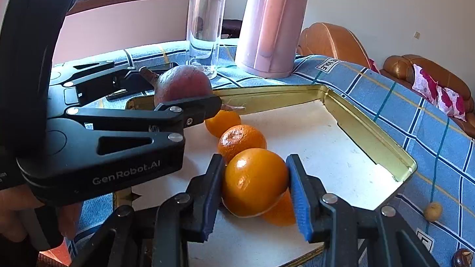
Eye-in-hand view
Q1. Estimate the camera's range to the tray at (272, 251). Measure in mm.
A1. ~126 mm

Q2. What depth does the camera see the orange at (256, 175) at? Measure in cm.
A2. ~9.4 cm

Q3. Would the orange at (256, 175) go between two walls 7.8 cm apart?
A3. yes

